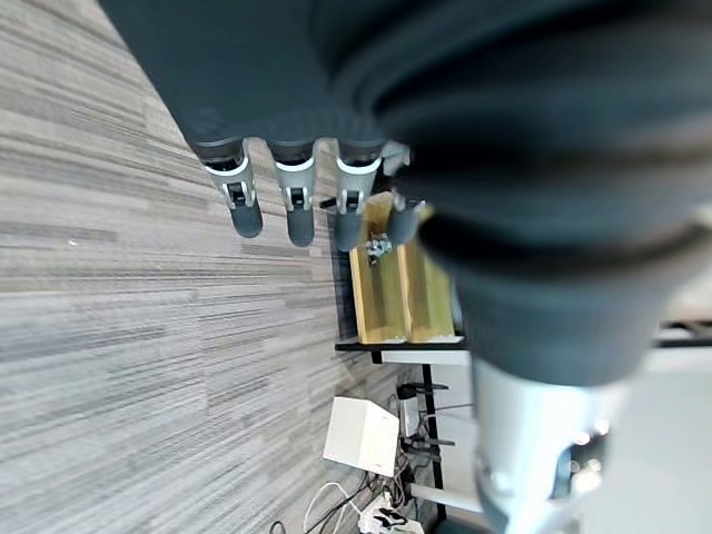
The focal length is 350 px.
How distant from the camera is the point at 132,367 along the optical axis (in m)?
0.652

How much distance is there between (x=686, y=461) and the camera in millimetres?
1439

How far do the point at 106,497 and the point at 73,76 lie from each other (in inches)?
29.08

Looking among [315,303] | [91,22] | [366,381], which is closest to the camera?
[91,22]

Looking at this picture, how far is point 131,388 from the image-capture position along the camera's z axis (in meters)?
0.649

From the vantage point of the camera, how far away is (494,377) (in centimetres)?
7.0

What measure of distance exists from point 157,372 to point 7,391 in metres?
0.223

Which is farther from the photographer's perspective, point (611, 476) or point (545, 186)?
point (611, 476)

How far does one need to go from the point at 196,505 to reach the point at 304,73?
0.912 metres

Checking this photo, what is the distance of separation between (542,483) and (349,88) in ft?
0.293

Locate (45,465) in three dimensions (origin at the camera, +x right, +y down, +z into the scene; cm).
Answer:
(-49.3, 27.2, 52.7)

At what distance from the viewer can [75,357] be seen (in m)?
0.575

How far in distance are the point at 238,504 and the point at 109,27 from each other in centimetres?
105.4

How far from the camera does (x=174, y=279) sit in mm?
735

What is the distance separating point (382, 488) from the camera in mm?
1413

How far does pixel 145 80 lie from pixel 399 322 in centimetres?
97.3

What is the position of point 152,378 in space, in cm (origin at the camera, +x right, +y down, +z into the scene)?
(-41.7, 17.7, 68.3)

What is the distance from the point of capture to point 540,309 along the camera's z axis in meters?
0.056

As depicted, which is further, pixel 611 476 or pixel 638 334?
pixel 611 476

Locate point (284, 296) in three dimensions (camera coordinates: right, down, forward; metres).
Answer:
(-0.238, 0.023, 1.025)

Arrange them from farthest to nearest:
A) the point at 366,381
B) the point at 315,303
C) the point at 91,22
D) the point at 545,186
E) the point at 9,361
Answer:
the point at 366,381
the point at 315,303
the point at 91,22
the point at 9,361
the point at 545,186

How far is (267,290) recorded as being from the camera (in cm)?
96.8
